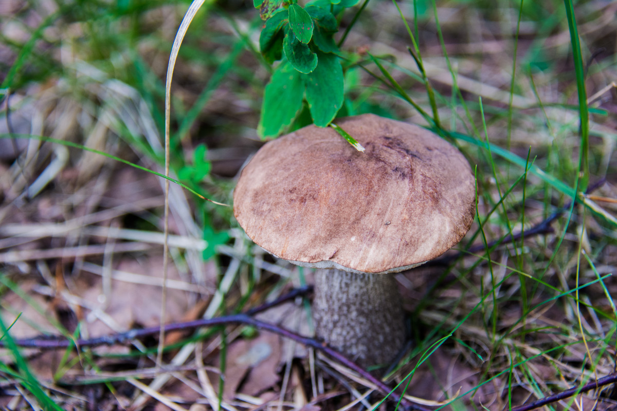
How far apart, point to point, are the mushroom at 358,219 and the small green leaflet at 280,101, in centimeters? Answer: 6
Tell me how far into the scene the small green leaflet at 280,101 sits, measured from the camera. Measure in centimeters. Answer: 18
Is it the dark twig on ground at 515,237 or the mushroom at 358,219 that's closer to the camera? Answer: mushroom
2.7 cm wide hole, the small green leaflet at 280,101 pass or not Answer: yes
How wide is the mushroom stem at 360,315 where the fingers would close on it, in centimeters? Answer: 4
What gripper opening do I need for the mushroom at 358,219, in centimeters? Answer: 8
